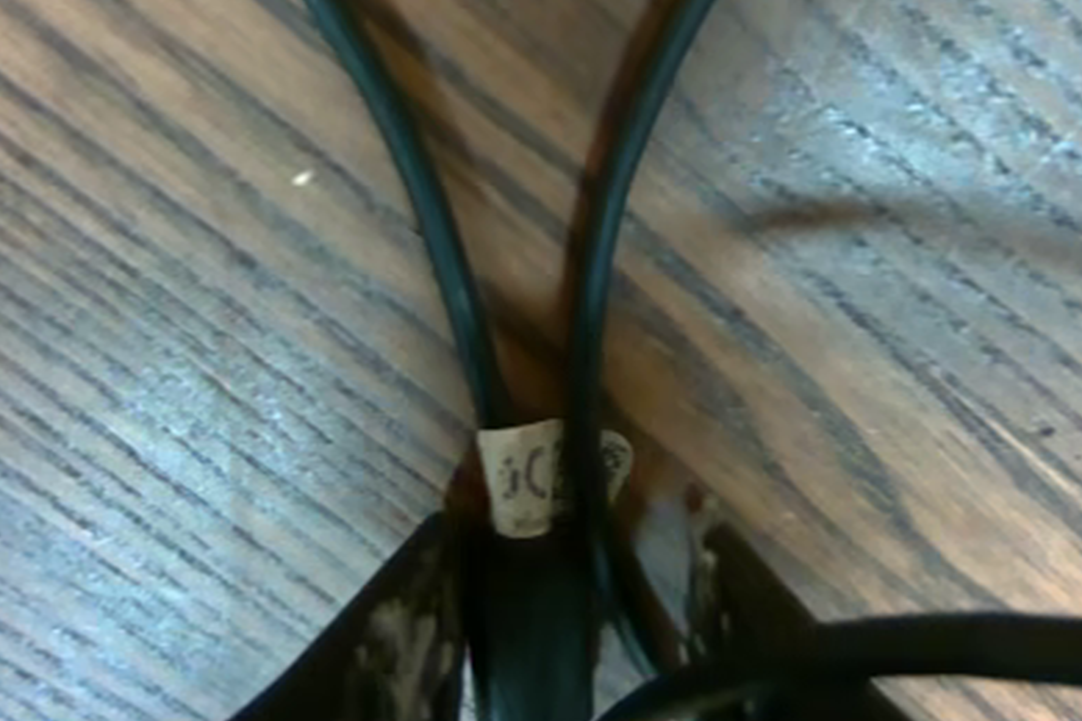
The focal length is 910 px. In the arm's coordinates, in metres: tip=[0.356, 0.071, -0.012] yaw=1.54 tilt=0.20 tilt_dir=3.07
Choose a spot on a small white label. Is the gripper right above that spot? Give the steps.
Small white label: at (520, 450)
Where the gripper would land: (579, 562)
Gap right in the image ≈ -0.006 m
Gap up in the image ≈ 0.015 m
Image right, in the arm's axes = (cos(yaw), sin(yaw)) = (cos(1.54), sin(1.54)) = (0.031, 1.000)
Image up, in the arm's axes = (-sin(yaw), cos(yaw)) = (-1.000, 0.031)
Move = gap right · image right + gap up · image up = -0.006 · (0.031, 1.000) + 0.015 · (-1.000, 0.031) = (-0.015, -0.006) m
New position = tip + move = (0.356, 0.071) + (-0.015, -0.006) = (0.341, 0.065) m
Distance to move = √((-0.015)² + (-0.006)²) = 0.016 m
Lined up (within 0.02 m)? 0.016 < 0.02, so yes
